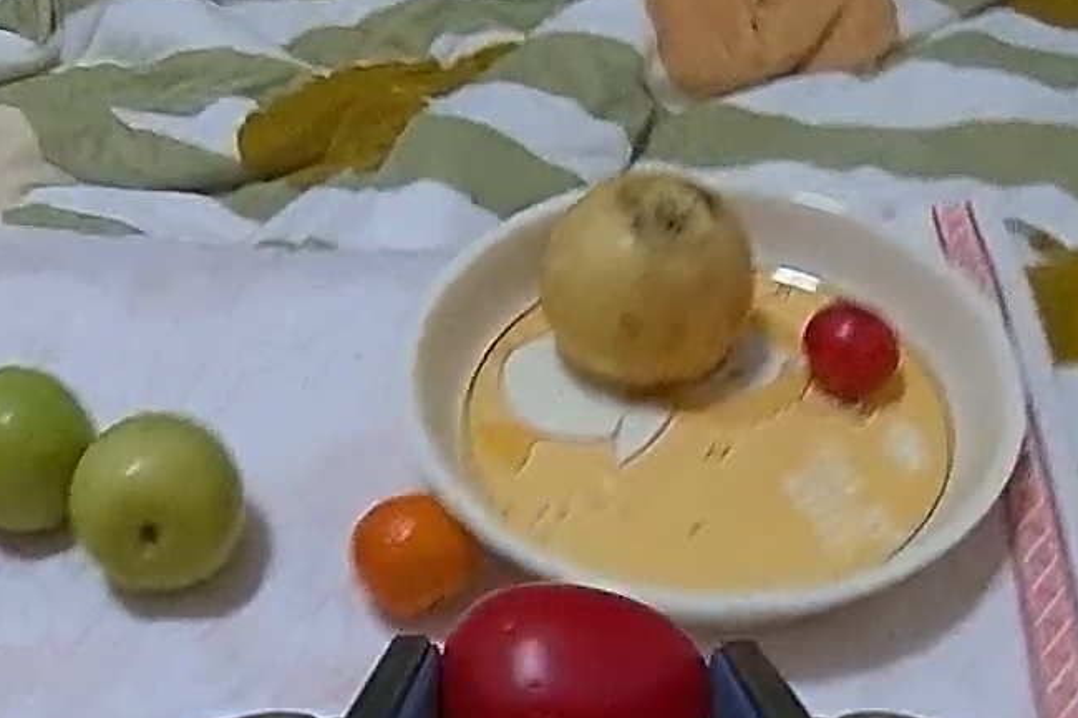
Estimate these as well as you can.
Someone sees this photo reflected in a mirror. Which half, left or right, should they look at to find the part of the pink-bordered cloth at 53,677?
right

If the camera pans right, will the pink-bordered cloth at 53,677 drift toward the middle of the frame?
no

If the yellowish pear and the small red cherry tomato at 849,347 were both pushed rightward across the camera's view, which of the yellowish pear or the small red cherry tomato at 849,347 would be in the lead?
the small red cherry tomato

